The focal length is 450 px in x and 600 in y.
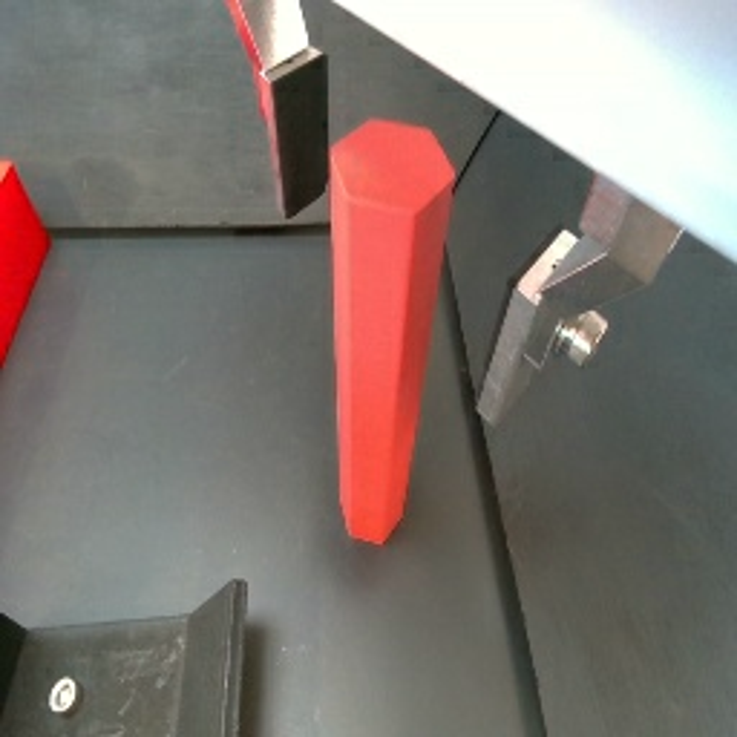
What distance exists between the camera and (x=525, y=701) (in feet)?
0.632

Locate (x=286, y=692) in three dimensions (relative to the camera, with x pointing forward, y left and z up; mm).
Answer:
(192, 32, -103)

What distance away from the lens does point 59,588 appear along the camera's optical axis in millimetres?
211

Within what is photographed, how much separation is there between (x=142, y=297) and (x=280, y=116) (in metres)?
0.217

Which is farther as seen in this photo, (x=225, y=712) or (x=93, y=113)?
(x=93, y=113)

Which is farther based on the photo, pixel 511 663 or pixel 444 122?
pixel 444 122

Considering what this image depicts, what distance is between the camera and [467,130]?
1.058 feet

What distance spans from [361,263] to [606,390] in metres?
0.142

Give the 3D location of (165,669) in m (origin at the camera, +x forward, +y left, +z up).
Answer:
(0.189, 0.082, -0.095)

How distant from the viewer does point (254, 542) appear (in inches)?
8.80

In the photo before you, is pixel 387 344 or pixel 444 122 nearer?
pixel 387 344

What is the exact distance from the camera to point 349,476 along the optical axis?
0.624 feet

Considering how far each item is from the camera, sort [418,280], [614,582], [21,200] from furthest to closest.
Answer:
[21,200], [614,582], [418,280]

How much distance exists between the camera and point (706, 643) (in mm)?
153

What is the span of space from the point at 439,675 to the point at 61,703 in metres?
0.155

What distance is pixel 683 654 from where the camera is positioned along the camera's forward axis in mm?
156

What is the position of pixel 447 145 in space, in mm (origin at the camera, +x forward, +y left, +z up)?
(324, -63, 122)

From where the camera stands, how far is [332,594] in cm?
21.2

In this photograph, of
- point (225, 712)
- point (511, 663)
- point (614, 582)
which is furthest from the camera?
point (511, 663)

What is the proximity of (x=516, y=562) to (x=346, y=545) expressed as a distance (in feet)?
0.264

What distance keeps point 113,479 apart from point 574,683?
9.02 inches

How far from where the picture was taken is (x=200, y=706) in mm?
169

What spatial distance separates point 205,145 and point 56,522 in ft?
0.670
